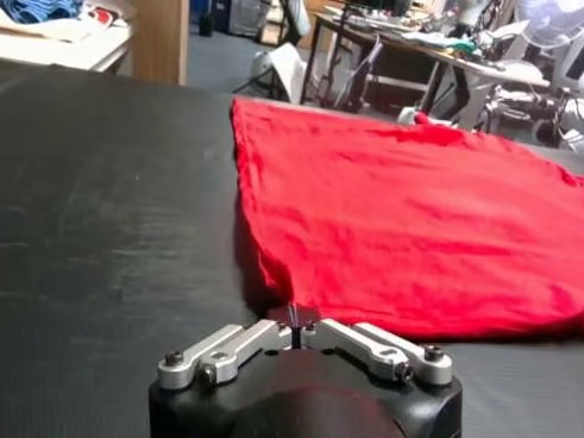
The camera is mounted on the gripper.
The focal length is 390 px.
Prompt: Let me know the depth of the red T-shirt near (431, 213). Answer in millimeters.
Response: 374

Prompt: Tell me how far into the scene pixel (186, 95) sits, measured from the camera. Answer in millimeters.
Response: 537

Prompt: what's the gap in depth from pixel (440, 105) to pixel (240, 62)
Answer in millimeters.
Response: 1239

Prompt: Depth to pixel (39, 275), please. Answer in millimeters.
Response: 217

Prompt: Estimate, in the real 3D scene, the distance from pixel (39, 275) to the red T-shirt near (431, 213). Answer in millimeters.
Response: 319

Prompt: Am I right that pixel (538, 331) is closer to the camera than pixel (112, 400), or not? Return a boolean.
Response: False

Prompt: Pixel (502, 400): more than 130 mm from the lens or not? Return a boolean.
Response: True

